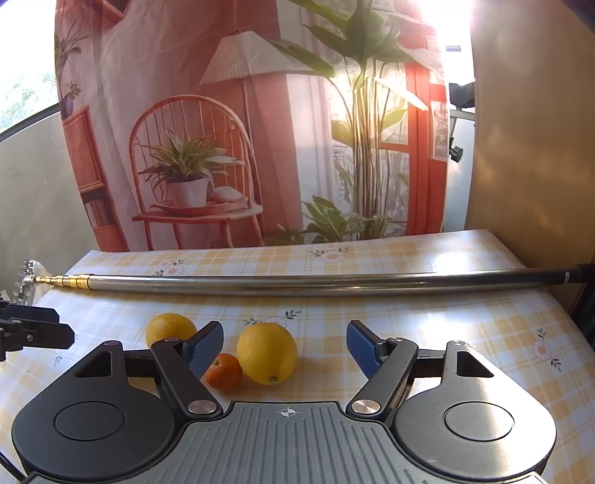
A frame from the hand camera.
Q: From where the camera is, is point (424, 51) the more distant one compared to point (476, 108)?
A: yes
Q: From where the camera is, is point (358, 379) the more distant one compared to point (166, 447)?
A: yes
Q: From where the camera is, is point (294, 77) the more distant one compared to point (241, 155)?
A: no
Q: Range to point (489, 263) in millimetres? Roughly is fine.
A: 358 millimetres
